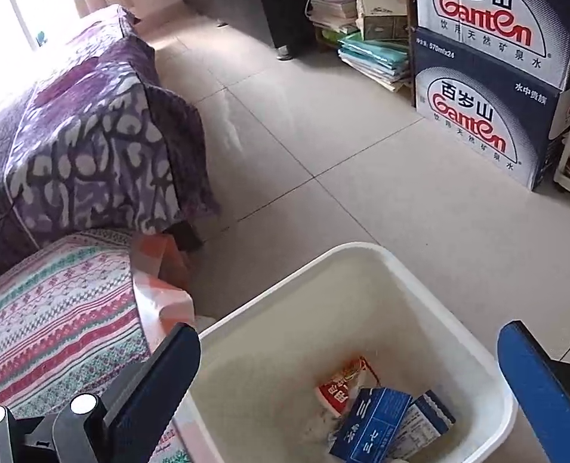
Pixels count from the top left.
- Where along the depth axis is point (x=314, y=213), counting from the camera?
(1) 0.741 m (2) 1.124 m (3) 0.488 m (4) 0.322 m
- (1) 0.741 m
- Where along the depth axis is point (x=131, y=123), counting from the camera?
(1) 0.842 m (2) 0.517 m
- (2) 0.517 m
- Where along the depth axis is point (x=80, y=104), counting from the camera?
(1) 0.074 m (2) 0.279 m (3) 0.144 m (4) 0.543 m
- (4) 0.543 m
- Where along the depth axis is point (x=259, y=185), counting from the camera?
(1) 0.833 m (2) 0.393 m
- (1) 0.833 m
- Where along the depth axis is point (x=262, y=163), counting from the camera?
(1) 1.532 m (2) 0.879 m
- (2) 0.879 m
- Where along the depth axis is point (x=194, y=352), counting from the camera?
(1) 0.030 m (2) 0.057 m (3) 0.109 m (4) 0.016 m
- (3) 0.109 m
